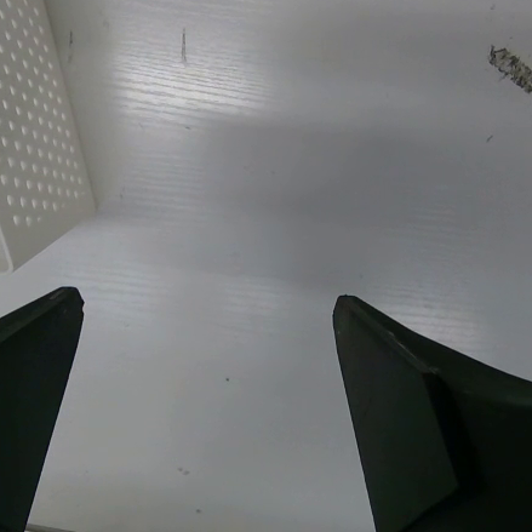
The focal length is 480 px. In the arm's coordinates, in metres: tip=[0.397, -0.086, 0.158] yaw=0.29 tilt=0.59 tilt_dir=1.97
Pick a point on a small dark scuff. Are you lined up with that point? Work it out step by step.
Small dark scuff: at (513, 69)
Spot straight below the gripper: (234, 207)
Error right in the picture ~ 0.146 m
Error up in the picture ~ 0.077 m
Picture right, in the arm's axes = (cos(yaw), sin(yaw)) = (cos(0.29), sin(0.29)) = (0.958, 0.286)
Picture up, in the arm's axes = (-sin(yaw), cos(yaw)) = (-0.286, 0.958)
Move = error right * picture right + error up * picture up = 0.146 * (0.958, 0.286) + 0.077 * (-0.286, 0.958) = (0.118, 0.116) m
Target = tip + move = (0.397, -0.086) + (0.118, 0.116) = (0.515, 0.030) m
Length of the move = sqrt(0.118**2 + 0.116**2) = 0.165 m
Lined up (within 0.02 m)? 0.165 >= 0.02, so no
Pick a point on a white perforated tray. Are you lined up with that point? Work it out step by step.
White perforated tray: at (18, 135)
Spot straight below the gripper: (234, 207)
Error right in the picture ~ -0.095 m
Error up in the picture ~ 0.045 m
Picture right, in the arm's axes = (cos(yaw), sin(yaw)) = (cos(0.29), sin(0.29)) = (0.958, 0.286)
Picture up, in the arm's axes = (-sin(yaw), cos(yaw)) = (-0.286, 0.958)
Move = error right * picture right + error up * picture up = -0.095 * (0.958, 0.286) + 0.045 * (-0.286, 0.958) = (-0.104, 0.016) m
Target = tip + move = (0.397, -0.086) + (-0.104, 0.016) = (0.293, -0.070) m
Length of the move = sqrt((-0.104)**2 + 0.016**2) = 0.105 m
Lined up (within 0.02 m)? 0.105 >= 0.02, so no
